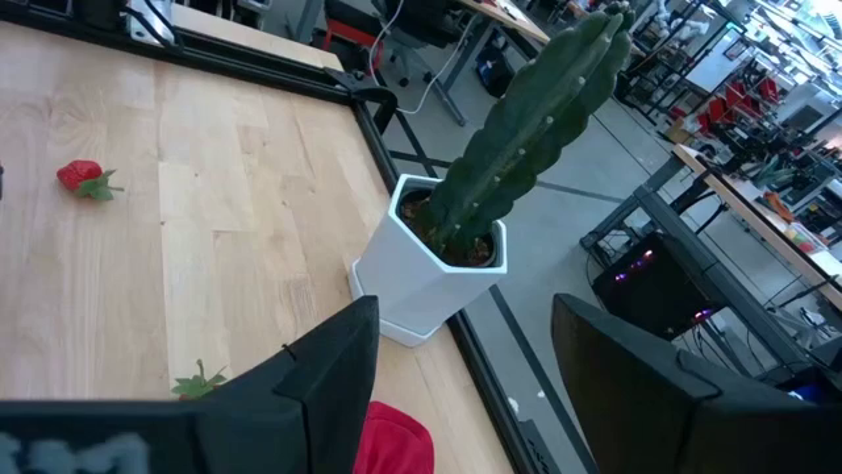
(1) how far to the strawberry at (83, 178) from the fingertips
Solution: approx. 42.8 cm
(2) how far to the cactus at (562, 84) from the fingertips
Solution: approx. 26.1 cm
(3) how far to the white hexagonal pot at (425, 289) from the fingertips
Solution: approx. 28.8 cm
